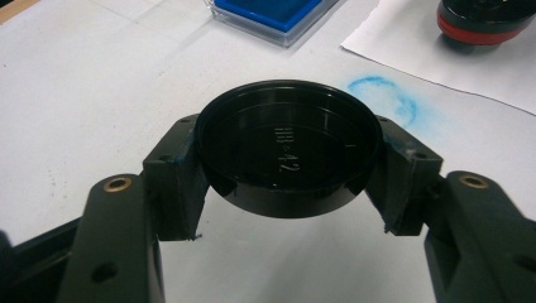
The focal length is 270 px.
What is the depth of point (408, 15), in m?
0.218
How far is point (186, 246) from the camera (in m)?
0.146
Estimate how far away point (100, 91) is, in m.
0.221
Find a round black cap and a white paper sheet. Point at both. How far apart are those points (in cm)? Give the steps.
Round black cap: pixel (287, 143), depth ≈ 10.7 cm
White paper sheet: pixel (441, 59), depth ≈ 18.9 cm
Offset across the image ≈ 12.9 cm
Depth offset = 18.9 − 10.7 = 8.2 cm
Total distance = √(offset across the image² + depth offset²) = √(12.9² + 8.2²) = 15.3 cm
